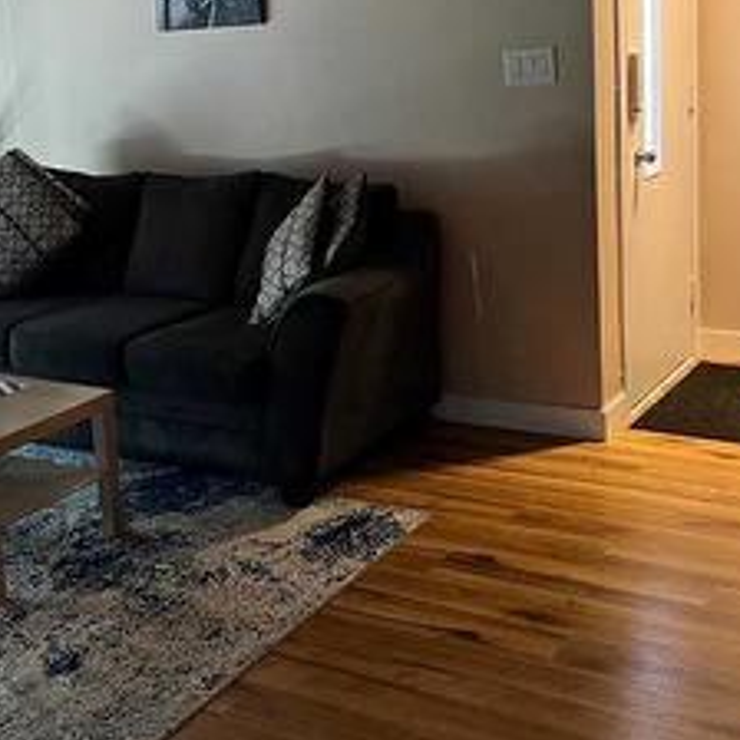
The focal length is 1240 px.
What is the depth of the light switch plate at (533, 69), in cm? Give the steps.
Edge pixels: (501, 66), (558, 66)
Actual size ≈ 18.4 cm
Apparent size = 558 − 501 = 57 px
Depth = focal length × actual size ÷ apparent size = 1240 × 18.4 ÷ 57 = 400.3 cm
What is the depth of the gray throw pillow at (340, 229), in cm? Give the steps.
Edge pixels: (355, 174), (335, 268)
Actual size ≈ 31.3 cm
Apparent size = √((355 − 335)² + (268 − 174)²) = 96 px
Depth = focal length × actual size ÷ apparent size = 1240 × 31.3 ÷ 96 = 404.3 cm
